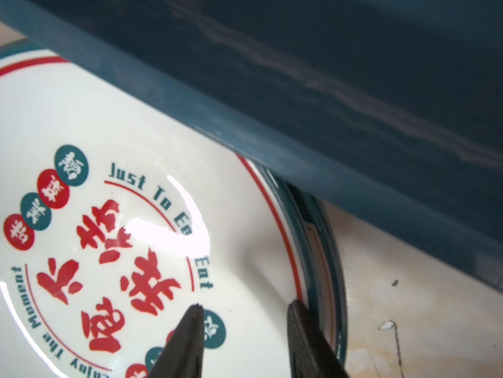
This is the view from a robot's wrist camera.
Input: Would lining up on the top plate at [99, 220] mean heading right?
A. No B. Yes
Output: A. No
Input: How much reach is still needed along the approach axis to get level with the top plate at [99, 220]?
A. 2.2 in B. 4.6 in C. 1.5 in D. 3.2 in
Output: C. 1.5 in
